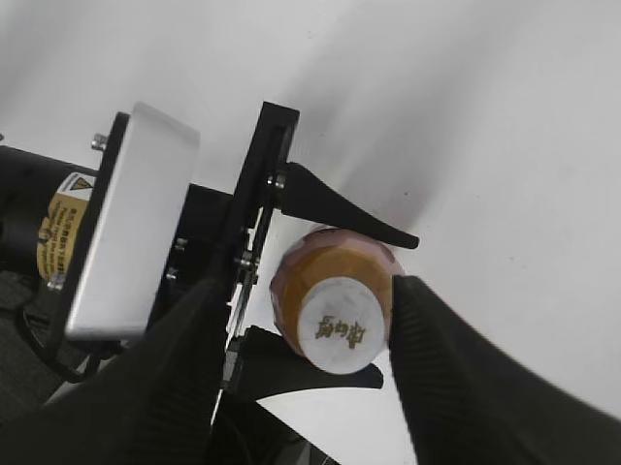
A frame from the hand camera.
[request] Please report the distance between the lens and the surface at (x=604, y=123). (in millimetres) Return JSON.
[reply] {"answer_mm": 363}
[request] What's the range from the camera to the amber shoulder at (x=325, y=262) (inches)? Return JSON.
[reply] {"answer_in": 8.0}
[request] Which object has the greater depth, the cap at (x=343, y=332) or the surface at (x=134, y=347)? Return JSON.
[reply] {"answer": "cap at (x=343, y=332)"}
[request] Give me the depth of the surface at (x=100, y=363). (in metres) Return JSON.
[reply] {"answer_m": 0.245}
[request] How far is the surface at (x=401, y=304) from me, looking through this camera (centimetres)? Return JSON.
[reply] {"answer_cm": 10.6}
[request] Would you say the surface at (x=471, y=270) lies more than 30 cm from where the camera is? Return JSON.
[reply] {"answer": true}
